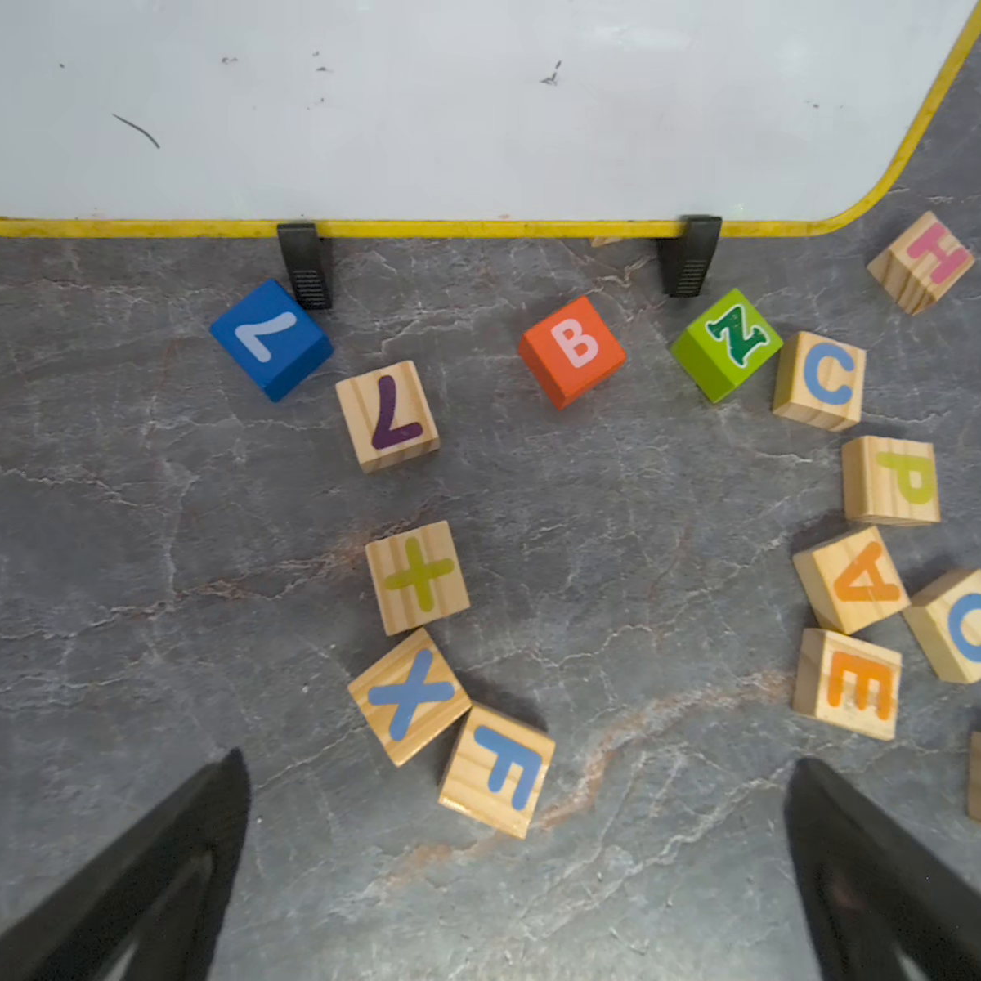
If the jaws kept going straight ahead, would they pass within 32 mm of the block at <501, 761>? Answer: No
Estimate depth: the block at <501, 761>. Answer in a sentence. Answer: In this image, the depth of the block at <501, 761> is roughly 178 mm.
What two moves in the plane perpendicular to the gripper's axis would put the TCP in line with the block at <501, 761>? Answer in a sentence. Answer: To center the block at <501, 761> on the tool axis, the gripper moves 1 mm right and 68 mm down.
